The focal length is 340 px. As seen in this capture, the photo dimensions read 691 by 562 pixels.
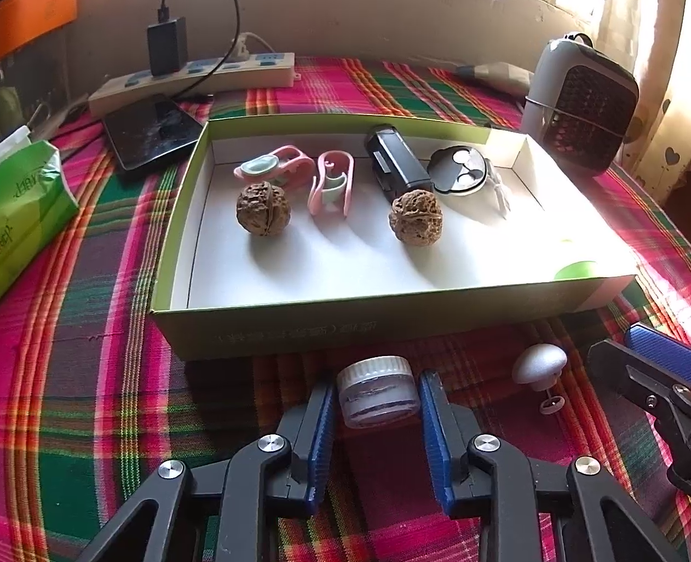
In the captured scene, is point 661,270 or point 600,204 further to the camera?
point 600,204

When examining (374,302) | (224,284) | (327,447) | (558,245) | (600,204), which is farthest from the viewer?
(600,204)

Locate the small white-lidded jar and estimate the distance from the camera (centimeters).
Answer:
(376, 389), 10.4 centimeters

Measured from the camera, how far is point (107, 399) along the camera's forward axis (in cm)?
11.2

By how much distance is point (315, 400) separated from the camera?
0.10m

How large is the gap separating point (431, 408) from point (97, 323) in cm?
15.5

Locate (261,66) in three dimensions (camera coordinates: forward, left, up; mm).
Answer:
(306, 96, 233)

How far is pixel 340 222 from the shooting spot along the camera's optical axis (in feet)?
0.61

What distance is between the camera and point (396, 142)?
19.8 centimetres

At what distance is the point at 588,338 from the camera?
15.3 centimetres

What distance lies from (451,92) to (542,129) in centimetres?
18.6

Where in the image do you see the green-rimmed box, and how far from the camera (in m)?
(376,323), 0.123 m

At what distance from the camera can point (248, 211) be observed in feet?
0.51

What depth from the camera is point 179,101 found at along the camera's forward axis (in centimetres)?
29.8

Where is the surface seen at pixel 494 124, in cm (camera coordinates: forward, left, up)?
(32.1, -16.1, 17.7)

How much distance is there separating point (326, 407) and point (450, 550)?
0.241 ft

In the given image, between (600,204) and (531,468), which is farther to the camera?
(600,204)

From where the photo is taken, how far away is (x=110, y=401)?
0.11 metres

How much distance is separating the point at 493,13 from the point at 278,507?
66.8 cm
